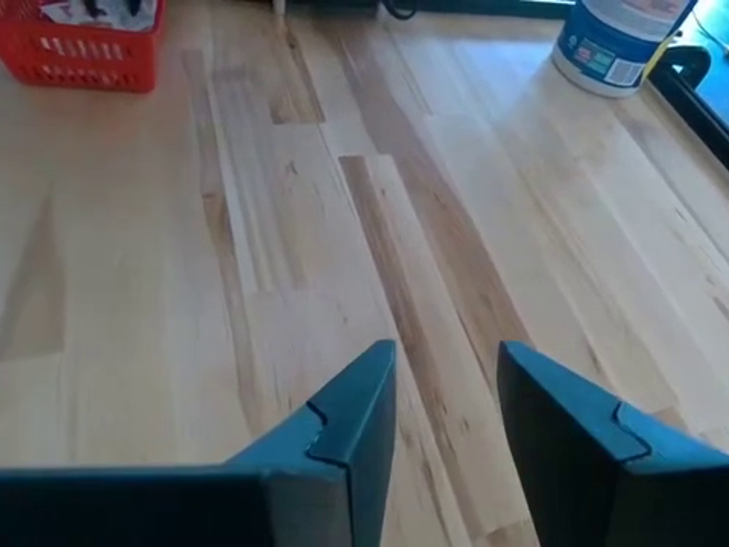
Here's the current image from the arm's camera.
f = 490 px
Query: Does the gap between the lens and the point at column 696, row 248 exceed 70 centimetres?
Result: No
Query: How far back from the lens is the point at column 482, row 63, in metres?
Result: It's 0.510 metres away.
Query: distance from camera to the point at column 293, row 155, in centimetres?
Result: Looks like 38.7 centimetres.
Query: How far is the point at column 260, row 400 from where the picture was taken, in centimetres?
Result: 27.7 centimetres.
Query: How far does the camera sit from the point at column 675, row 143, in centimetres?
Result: It's about 49.1 centimetres away.
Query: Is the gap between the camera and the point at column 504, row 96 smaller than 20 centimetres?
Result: No
